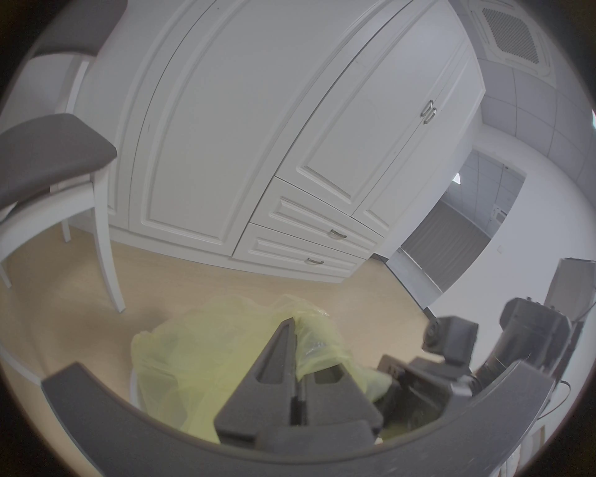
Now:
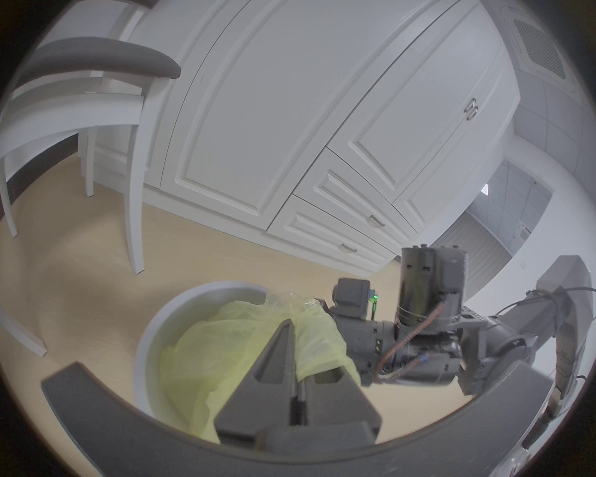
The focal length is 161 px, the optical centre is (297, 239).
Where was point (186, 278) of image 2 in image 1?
[163, 311]
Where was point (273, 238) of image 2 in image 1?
[239, 261]
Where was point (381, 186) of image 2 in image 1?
[336, 203]
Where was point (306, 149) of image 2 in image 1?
[256, 181]
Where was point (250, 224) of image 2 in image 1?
[216, 252]
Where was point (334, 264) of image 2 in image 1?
[304, 276]
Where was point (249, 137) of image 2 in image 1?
[200, 177]
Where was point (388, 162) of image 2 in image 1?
[340, 180]
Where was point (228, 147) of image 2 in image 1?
[182, 188]
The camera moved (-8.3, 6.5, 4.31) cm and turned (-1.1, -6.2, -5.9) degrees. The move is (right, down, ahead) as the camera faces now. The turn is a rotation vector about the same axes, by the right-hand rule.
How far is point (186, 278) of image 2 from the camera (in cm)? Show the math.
In image 1: (163, 311)
Lens distortion: too large to triangulate
Estimated depth ~ 37.8 cm
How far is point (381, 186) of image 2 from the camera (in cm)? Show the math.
In image 1: (336, 203)
Lens distortion: too large to triangulate
Estimated depth ~ 55.7 cm
